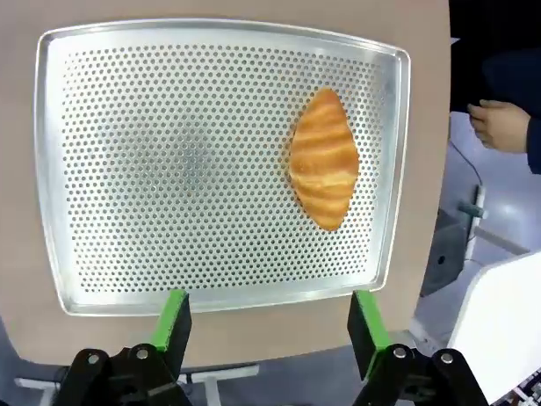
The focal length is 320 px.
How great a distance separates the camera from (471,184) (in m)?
1.570

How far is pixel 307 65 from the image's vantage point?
311 millimetres

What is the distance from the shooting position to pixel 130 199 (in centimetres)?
30.0

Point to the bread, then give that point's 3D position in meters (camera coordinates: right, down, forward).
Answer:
[323,162], at (0.050, -0.038, 0.294)

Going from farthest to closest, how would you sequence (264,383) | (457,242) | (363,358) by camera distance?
(264,383) > (457,242) > (363,358)

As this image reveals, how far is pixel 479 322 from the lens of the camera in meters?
0.521

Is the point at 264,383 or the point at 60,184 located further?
the point at 264,383

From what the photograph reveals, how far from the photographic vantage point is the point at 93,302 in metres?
0.314

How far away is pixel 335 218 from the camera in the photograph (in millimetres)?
322

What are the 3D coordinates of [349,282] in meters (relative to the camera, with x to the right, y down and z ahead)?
(0.103, 0.103, 0.395)

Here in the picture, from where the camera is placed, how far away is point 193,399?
149.0 cm

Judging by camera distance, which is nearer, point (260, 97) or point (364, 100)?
point (260, 97)

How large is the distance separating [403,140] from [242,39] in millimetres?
215

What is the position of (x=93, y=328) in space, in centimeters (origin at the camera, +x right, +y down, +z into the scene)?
(-21.5, 15.1, 32.4)

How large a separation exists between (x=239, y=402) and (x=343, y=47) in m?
1.831

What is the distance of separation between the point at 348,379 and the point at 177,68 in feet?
6.479

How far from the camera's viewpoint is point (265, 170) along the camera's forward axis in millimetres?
330

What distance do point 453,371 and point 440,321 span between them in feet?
6.947
